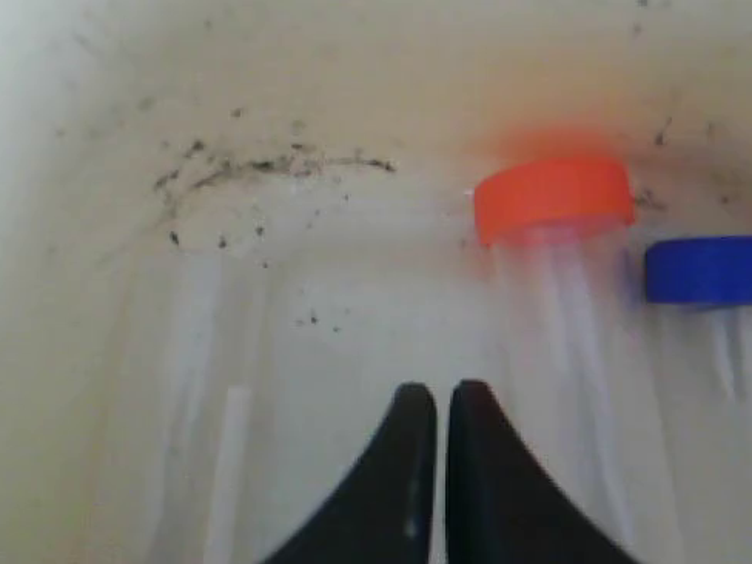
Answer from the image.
in-plane offset from the gripper's centerline to the dark blue cap at pixel (732, 268):
right by 5.9 centimeters, up by 1.1 centimeters
the dark blue cap at pixel (732, 268) along-axis offset from fingertips:
4.2 centimeters
